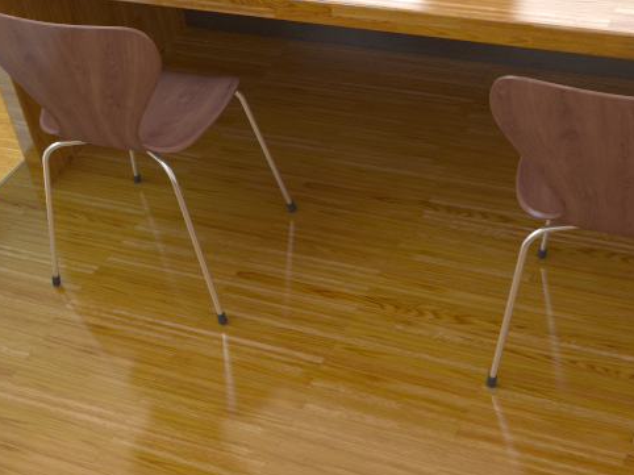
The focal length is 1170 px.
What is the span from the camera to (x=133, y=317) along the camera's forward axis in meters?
2.43

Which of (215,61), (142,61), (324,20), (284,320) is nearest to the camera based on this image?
(142,61)

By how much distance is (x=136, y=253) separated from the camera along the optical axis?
8.45 feet

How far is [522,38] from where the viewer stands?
199 centimetres

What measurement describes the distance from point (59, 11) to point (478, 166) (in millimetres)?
1037

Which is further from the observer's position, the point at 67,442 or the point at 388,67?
the point at 388,67

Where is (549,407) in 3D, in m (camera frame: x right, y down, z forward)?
(0.42, 0.31, 2.13)

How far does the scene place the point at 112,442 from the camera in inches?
86.0

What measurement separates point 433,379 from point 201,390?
0.44m

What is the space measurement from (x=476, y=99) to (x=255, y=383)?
996mm

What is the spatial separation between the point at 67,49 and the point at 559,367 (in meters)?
1.07

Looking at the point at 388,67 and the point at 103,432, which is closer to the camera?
the point at 103,432

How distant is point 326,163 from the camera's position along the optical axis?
273 centimetres

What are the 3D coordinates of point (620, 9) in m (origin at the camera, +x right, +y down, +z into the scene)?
(0.51, -0.38, 1.97)

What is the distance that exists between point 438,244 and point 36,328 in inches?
34.1

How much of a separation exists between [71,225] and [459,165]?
0.90 m

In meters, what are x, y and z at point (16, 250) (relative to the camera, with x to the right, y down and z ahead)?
(-0.68, 0.03, 2.63)

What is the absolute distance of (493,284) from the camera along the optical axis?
2373mm

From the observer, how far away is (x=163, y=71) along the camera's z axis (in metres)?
2.44

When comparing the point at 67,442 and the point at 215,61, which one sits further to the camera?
the point at 215,61

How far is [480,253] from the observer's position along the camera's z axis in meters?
2.45

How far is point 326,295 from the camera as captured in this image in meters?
2.41

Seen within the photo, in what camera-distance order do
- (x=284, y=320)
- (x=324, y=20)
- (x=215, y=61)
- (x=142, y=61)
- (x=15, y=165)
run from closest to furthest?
(x=142, y=61) → (x=324, y=20) → (x=284, y=320) → (x=15, y=165) → (x=215, y=61)
